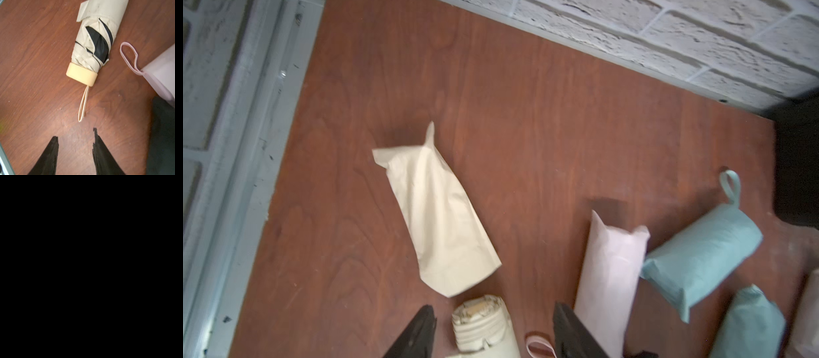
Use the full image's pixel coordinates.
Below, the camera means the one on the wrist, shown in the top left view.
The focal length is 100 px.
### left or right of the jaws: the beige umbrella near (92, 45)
Pretty sure it's right.

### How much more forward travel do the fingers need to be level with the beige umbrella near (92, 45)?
92 mm.

